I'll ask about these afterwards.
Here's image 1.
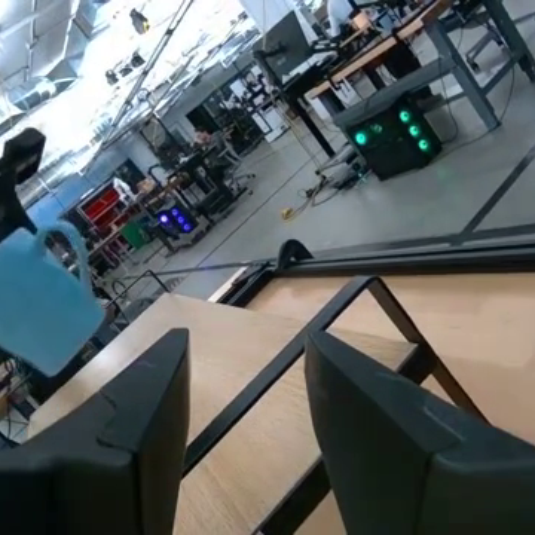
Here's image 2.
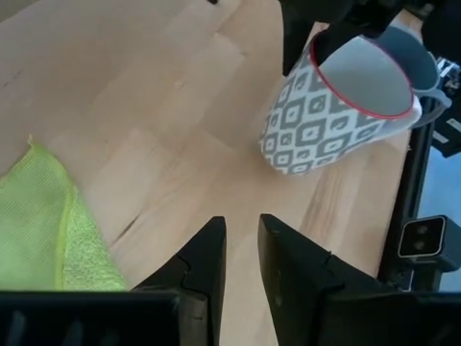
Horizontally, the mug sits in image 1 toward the left.
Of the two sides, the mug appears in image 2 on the right.
